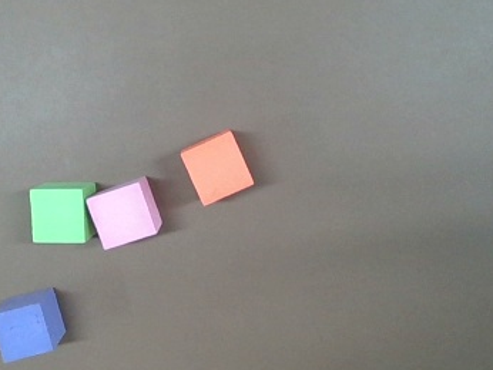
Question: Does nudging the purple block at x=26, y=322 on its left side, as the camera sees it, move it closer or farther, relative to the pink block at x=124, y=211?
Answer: closer

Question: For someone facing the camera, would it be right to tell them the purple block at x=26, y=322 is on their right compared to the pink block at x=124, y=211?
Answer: yes

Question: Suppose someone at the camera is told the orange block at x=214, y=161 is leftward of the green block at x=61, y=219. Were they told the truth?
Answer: no

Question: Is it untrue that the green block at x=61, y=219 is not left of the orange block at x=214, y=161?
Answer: yes

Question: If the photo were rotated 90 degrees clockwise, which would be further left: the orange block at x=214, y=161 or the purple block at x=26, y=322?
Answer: the purple block

